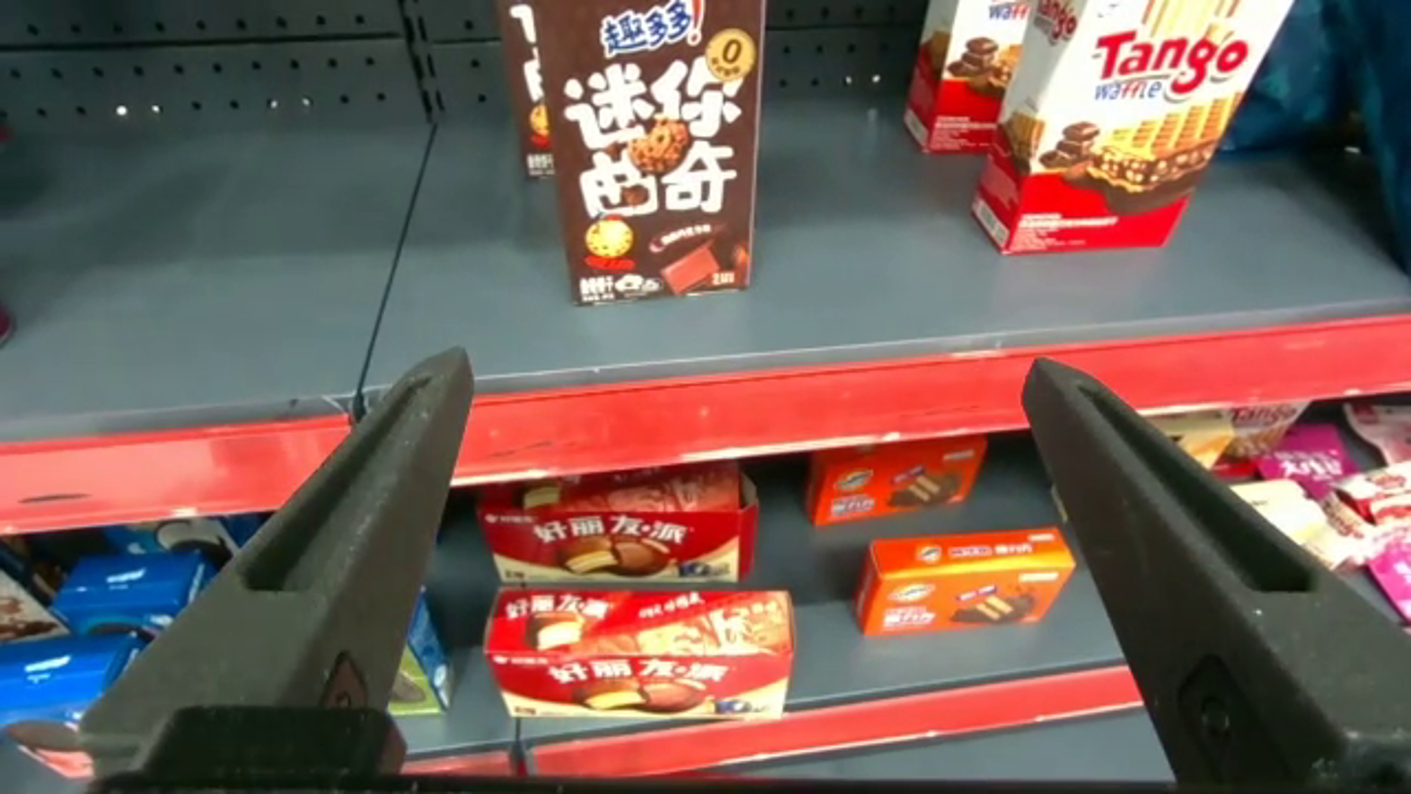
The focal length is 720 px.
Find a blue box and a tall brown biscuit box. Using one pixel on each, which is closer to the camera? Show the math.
Blue box: at (124, 594), depth ≈ 56.3 cm
Tall brown biscuit box: at (649, 62), depth ≈ 28.6 cm
Comparison: 28.6 < 56.3
Answer: tall brown biscuit box
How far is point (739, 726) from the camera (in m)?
0.641
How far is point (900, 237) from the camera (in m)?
0.429
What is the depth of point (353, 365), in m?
0.328
